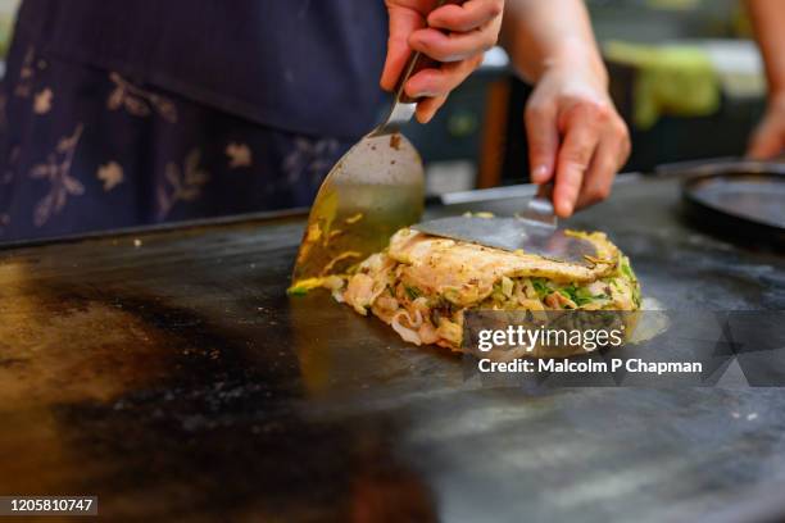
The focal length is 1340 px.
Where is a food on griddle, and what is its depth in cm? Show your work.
Pixel: (476, 282)
Opposite edges: (291, 290), (635, 277)
Apparent size = √((635 - 291)² + (290 - 277)²) = 344 px
True size ≈ 19.3 cm
Depth = focal length × true size / apparent size = 1340 × 19.3 / 344 = 75.2 cm
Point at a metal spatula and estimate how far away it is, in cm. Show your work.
Pixel: (517, 232)
Opposite edges: (413, 226), (593, 245)
Apparent size = √((593 - 413)² + (245 - 226)²) = 181 px
True size ≈ 10.7 cm
Depth = focal length × true size / apparent size = 1340 × 10.7 / 181 = 79.2 cm
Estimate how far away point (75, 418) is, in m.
0.637
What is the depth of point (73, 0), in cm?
92.5
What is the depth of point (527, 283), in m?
0.745
